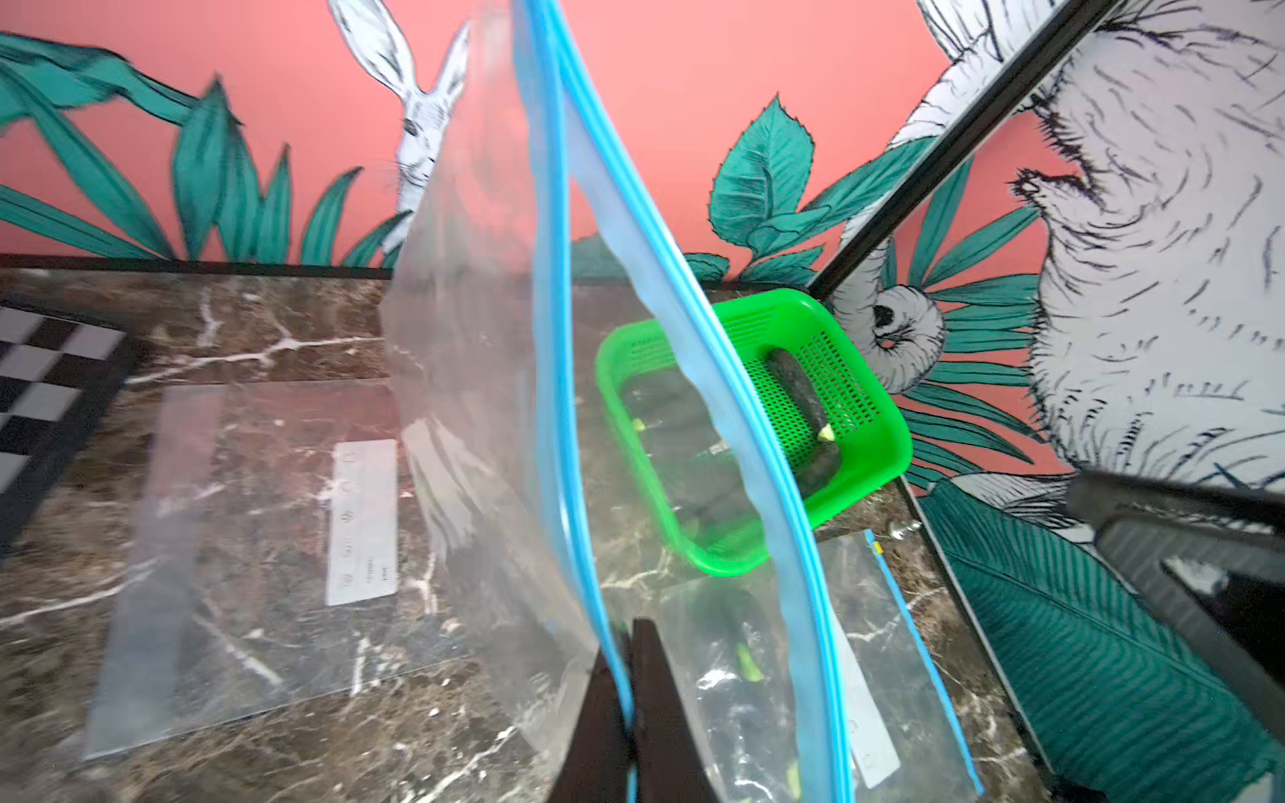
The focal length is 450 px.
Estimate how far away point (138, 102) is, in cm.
38.2
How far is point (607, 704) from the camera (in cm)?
7.1
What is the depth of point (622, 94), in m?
0.49
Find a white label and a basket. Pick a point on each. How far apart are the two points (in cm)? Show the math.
White label: at (363, 503), depth ≈ 42.1 cm
Basket: at (778, 319), depth ≈ 64.0 cm
Difference in the image plane ≈ 49.8 cm
Depth difference = 64.0 - 42.1 = 21.9 cm
Distance = √(difference in the image plane² + depth difference²) = √(49.8² + 21.9²) = 54.4 cm
